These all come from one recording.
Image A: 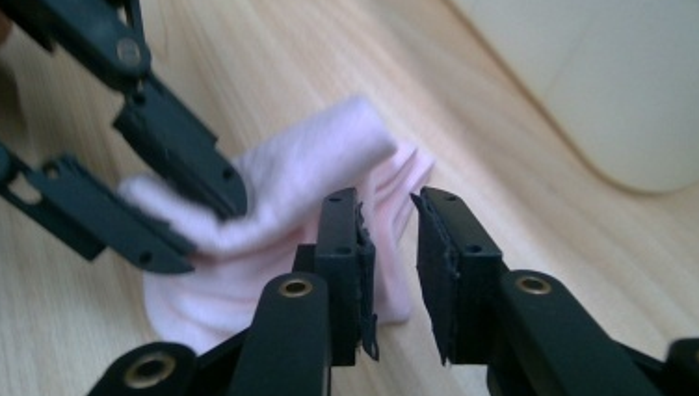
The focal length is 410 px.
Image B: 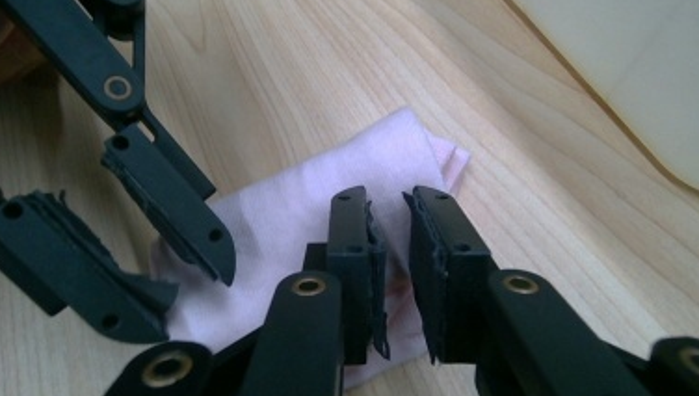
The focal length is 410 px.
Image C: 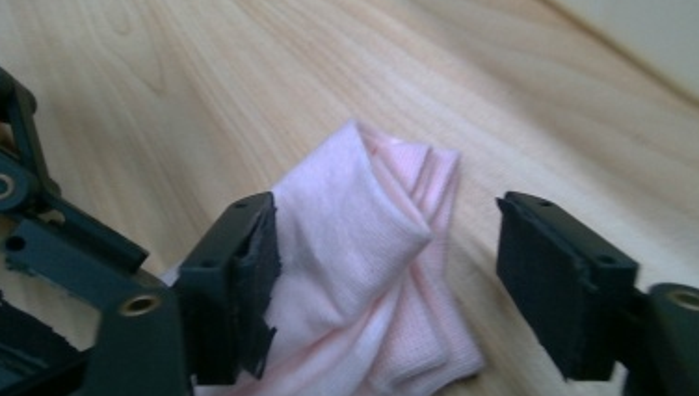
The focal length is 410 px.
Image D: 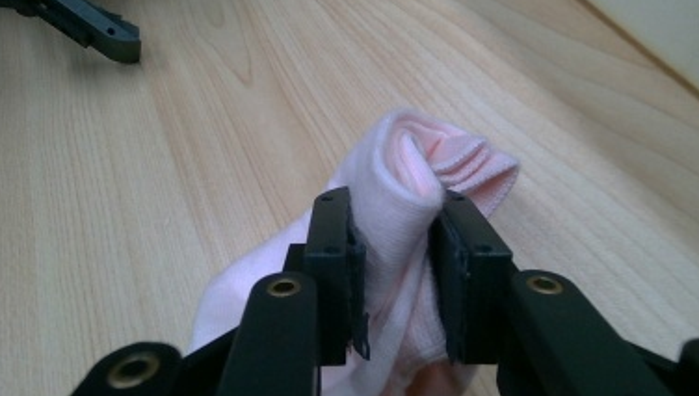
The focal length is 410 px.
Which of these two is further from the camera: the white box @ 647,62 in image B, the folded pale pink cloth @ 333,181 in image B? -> The white box.
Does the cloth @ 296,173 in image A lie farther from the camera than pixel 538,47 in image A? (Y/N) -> N.
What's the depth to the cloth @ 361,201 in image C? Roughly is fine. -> Around 89 millimeters.
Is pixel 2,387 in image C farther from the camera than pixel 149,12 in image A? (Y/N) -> N.
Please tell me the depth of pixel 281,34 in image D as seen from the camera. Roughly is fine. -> Around 192 millimeters.
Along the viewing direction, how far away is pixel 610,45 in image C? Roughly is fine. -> Around 137 millimeters.
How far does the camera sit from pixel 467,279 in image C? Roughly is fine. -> Around 111 millimeters.
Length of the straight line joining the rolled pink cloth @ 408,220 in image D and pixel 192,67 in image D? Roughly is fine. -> Around 153 millimeters.
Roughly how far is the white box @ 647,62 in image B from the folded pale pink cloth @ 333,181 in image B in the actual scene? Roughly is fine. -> Around 117 millimeters.
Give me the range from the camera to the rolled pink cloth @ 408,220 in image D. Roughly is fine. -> Around 86 millimeters.
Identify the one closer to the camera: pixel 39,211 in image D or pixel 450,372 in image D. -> Pixel 450,372 in image D.
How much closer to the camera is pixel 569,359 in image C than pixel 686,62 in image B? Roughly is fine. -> 57 millimeters.
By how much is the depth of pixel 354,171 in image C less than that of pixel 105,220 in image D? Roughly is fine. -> 65 millimeters.
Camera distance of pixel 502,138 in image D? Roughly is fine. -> Around 143 millimeters.
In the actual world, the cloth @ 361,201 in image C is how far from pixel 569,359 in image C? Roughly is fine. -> Around 48 millimeters.
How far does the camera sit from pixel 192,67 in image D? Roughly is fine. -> Around 192 millimeters.
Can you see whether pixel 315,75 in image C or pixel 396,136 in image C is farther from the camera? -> Pixel 315,75 in image C.
